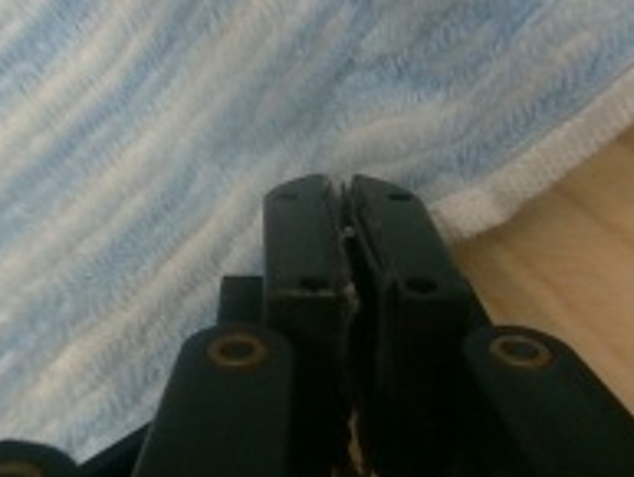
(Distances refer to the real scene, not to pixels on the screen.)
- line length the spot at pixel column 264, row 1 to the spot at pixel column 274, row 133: 2.1 centimetres
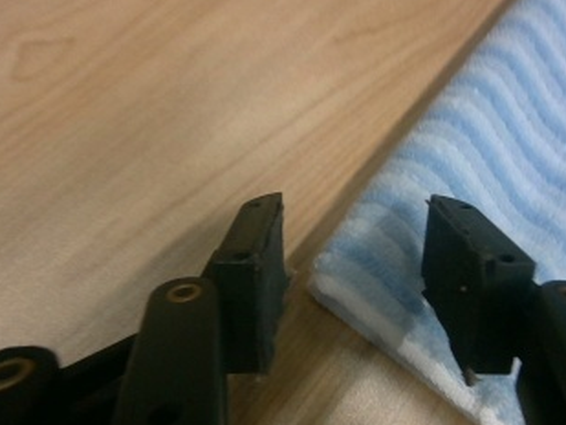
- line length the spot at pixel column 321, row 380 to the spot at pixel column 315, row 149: 7.1 centimetres
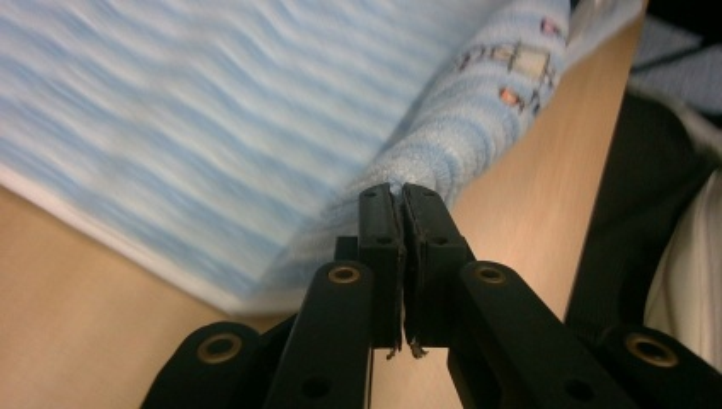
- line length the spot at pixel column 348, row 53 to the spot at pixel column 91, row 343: 19.5 centimetres
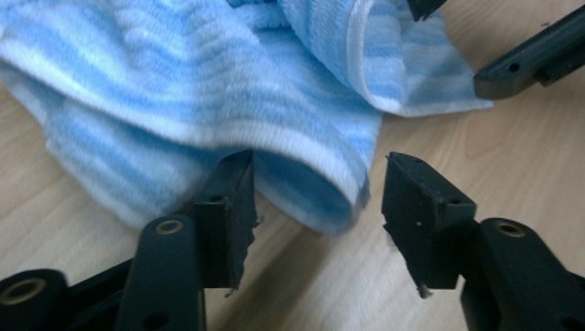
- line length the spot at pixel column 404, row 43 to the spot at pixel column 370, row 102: 6.1 centimetres
